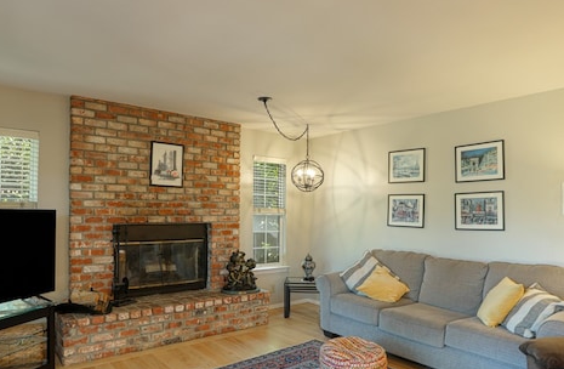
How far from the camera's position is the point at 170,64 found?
304cm

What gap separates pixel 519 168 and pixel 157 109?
375 cm

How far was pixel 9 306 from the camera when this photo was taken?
3134 mm

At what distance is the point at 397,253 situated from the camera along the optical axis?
14.8 ft

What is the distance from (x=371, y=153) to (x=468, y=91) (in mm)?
1628

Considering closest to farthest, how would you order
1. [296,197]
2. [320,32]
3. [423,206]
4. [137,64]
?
[320,32], [137,64], [423,206], [296,197]

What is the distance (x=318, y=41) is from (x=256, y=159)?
296cm

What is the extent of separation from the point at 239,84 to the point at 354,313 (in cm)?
245

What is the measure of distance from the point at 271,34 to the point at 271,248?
360cm

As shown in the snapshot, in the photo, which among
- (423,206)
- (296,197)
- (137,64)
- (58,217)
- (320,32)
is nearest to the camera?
(320,32)

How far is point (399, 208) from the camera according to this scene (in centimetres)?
477

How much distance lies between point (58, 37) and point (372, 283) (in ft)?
11.3

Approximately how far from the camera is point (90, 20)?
232 cm

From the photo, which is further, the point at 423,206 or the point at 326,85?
the point at 423,206

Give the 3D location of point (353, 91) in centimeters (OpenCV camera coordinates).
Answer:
(65, -84, 368)

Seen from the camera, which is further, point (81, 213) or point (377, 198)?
point (377, 198)

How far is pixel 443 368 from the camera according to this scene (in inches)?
126

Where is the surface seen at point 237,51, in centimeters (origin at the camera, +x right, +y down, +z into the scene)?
(-31, -90, 277)

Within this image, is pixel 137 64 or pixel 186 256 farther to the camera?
pixel 186 256

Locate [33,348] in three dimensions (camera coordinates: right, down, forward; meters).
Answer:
(-2.09, 1.38, 3.20)

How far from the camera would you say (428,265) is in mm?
4109

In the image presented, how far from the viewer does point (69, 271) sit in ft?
12.5

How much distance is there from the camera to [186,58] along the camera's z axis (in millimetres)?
2917
